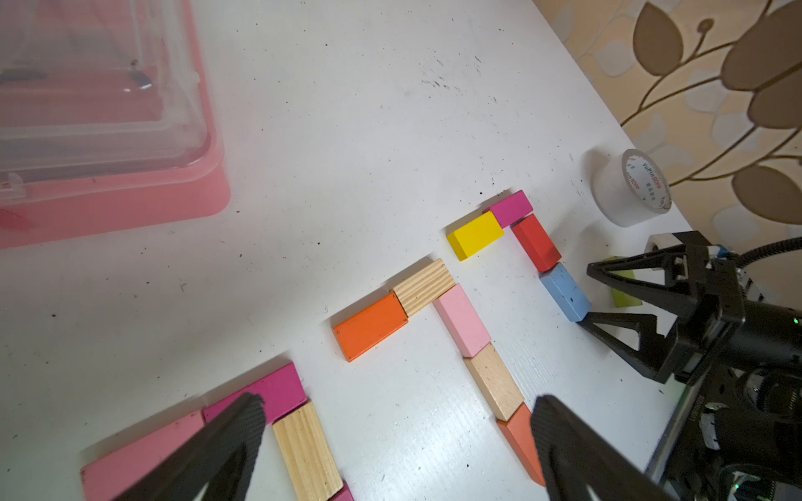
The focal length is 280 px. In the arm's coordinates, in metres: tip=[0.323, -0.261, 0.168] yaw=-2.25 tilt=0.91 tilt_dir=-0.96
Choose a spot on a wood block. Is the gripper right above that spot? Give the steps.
Wood block: at (307, 456)
Going straight down, the gripper lands at: (337, 388)
Error right in the picture: about -0.019 m
Error up in the picture: about -0.040 m
Picture right, in the arm's axes = (cos(yaw), sin(yaw)) = (cos(-2.25), sin(-2.25)) = (-0.628, -0.778)
Picture up, in the arm's axes = (-sin(yaw), cos(yaw)) = (0.778, -0.628)
Move = error right * picture right + error up * picture up = -0.019 * (-0.628, -0.778) + (-0.040) * (0.778, -0.628) = (-0.019, 0.040) m
New position = tip + move = (0.323, -0.261) + (-0.019, 0.040) = (0.304, -0.221) m
Length of the move = sqrt((-0.019)^2 + 0.040^2) = 0.044 m
Lined up (within 0.02 m)? 0.044 >= 0.02, so no
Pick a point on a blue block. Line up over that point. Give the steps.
Blue block: at (564, 289)
Going straight down, the gripper lands at: (337, 388)
Error right in the picture: about 0.247 m
Error up in the picture: about 0.092 m
Picture right, in the arm's axes = (cos(yaw), sin(yaw)) = (cos(-2.25), sin(-2.25)) = (-0.628, -0.778)
Picture up, in the arm's axes = (-sin(yaw), cos(yaw)) = (0.778, -0.628)
Move = error right * picture right + error up * picture up = 0.247 * (-0.628, -0.778) + 0.092 * (0.778, -0.628) = (-0.084, -0.250) m
New position = tip + move = (0.323, -0.261) + (-0.084, -0.250) = (0.239, -0.511) m
Length of the move = sqrt((-0.084)^2 + (-0.250)^2) = 0.264 m
Lined up before the move (within 0.02 m)? 0.264 >= 0.02, so no
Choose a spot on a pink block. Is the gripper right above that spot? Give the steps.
Pink block: at (455, 308)
Going straight down, the gripper lands at: (337, 388)
Error right in the picture: about 0.103 m
Error up in the picture: about 0.062 m
Picture right, in the arm's axes = (cos(yaw), sin(yaw)) = (cos(-2.25), sin(-2.25)) = (-0.628, -0.778)
Picture up, in the arm's axes = (-sin(yaw), cos(yaw)) = (0.778, -0.628)
Move = error right * picture right + error up * picture up = 0.103 * (-0.628, -0.778) + 0.062 * (0.778, -0.628) = (-0.016, -0.119) m
New position = tip + move = (0.323, -0.261) + (-0.016, -0.119) = (0.307, -0.380) m
Length of the move = sqrt((-0.016)^2 + (-0.119)^2) = 0.120 m
Lined up (within 0.02 m)? 0.120 >= 0.02, so no
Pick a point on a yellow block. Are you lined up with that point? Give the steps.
Yellow block: at (469, 239)
Going straight down, the gripper lands at: (337, 388)
Error right in the picture: about 0.124 m
Error up in the picture: about 0.132 m
Picture right, in the arm's axes = (cos(yaw), sin(yaw)) = (cos(-2.25), sin(-2.25)) = (-0.628, -0.778)
Picture up, in the arm's axes = (-sin(yaw), cos(yaw)) = (0.778, -0.628)
Move = error right * picture right + error up * picture up = 0.124 * (-0.628, -0.778) + 0.132 * (0.778, -0.628) = (0.025, -0.179) m
New position = tip + move = (0.323, -0.261) + (0.025, -0.179) = (0.348, -0.440) m
Length of the move = sqrt(0.025^2 + (-0.179)^2) = 0.181 m
Lined up (within 0.02 m)? 0.181 >= 0.02, so no
